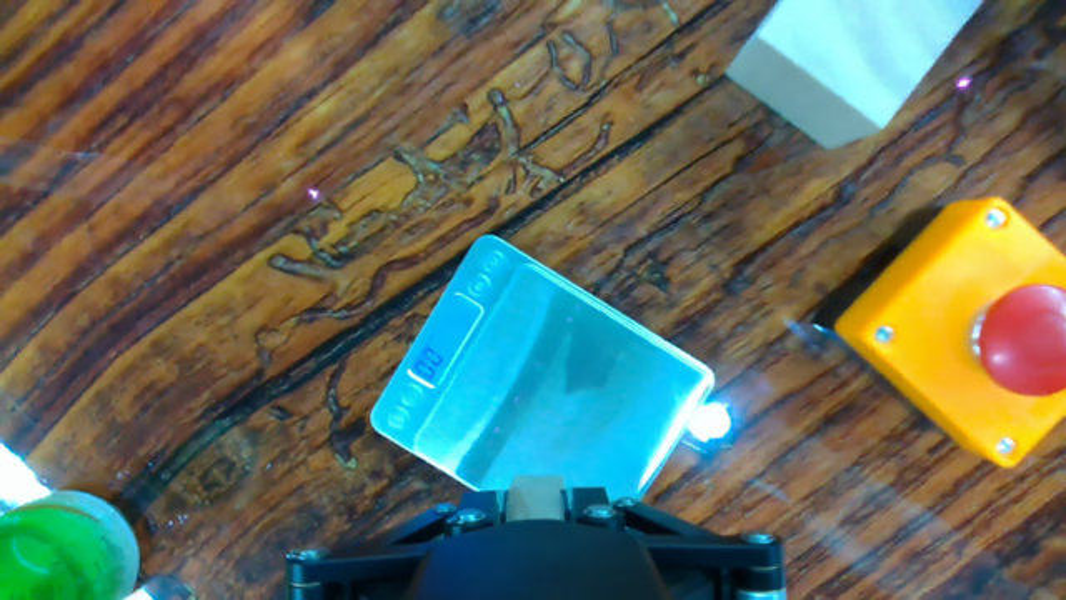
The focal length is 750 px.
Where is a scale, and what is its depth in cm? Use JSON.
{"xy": [538, 389], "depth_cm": 33.7}
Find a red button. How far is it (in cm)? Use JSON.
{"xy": [1023, 330], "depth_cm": 25.2}
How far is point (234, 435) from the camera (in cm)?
35.4
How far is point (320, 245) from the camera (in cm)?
34.4
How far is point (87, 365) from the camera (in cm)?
35.4
